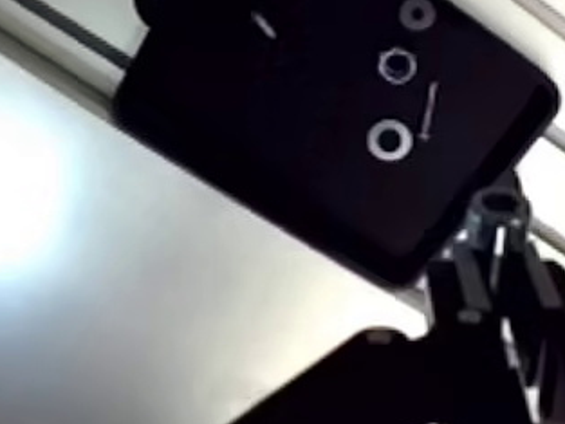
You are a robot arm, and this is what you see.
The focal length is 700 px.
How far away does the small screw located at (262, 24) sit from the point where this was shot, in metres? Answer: 0.346
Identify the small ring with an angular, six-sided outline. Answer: It is a metal hex nut.
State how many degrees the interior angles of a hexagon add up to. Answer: The interior angles of a hexagon add up to 720 degrees.
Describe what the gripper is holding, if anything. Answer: The gripper appears to be holding a greyish ring-shaped or cylindrical metal part at its fingertips.
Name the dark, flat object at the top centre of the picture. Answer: It is a black tray with rounded corners.
